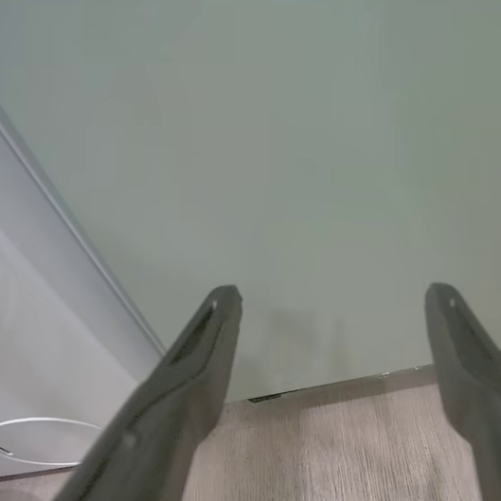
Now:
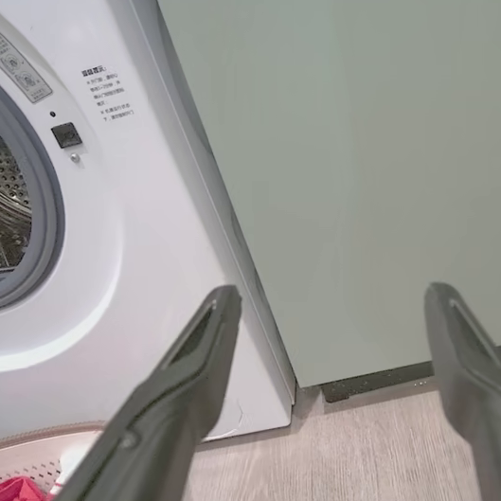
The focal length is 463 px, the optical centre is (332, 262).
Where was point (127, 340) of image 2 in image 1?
out of view
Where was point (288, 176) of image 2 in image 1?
[141, 83]
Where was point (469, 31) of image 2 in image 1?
out of view
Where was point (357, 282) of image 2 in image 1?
[293, 278]
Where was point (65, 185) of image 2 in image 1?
out of view
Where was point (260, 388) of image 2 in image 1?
hidden
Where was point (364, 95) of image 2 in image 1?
out of view
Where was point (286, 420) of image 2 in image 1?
hidden
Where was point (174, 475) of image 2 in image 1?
on the gripper
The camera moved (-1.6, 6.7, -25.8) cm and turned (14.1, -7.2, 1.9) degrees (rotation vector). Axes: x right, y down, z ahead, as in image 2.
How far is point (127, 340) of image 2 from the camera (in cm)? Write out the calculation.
Match in image 1: out of view, so can't triangulate
Depth by eye ≈ 58.5 cm
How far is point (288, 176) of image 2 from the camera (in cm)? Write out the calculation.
Match in image 1: (141, 83)
Lens distortion: small
Corrected for the turn = (141, 83) rotated by (-14.1, 7.2, -1.9) degrees = (212, 214)
Disparity in x = 212 − 288 = -76 px
Pixels from centre = 212 − 332 = -120 px
Depth = (focal length × move right − pixels from centre × move ahead) / disparity = (463 × (-1.6) − (-120) × (-25.8)) / (-76) = (-740.8 − 3096) / (-76) = -3836.8 / (-76) = 50.5 cm
